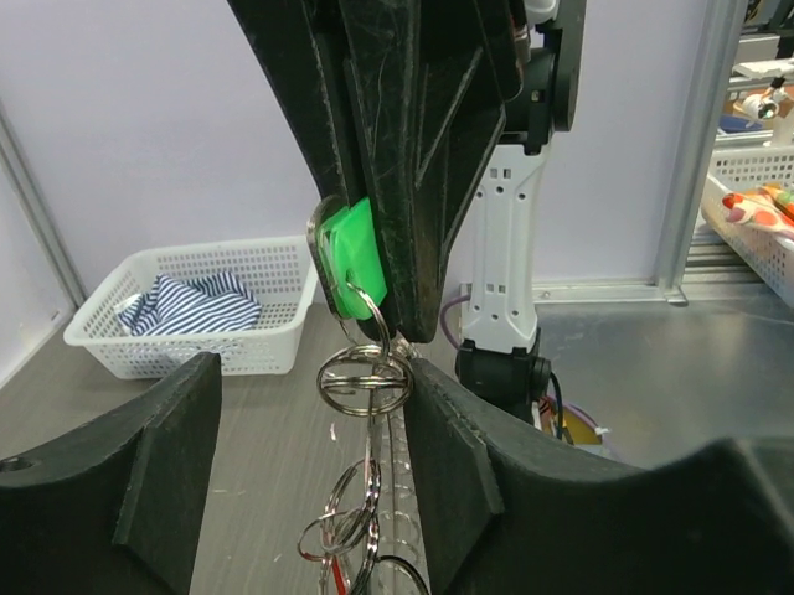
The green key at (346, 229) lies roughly 0.052 m from the fingertips.
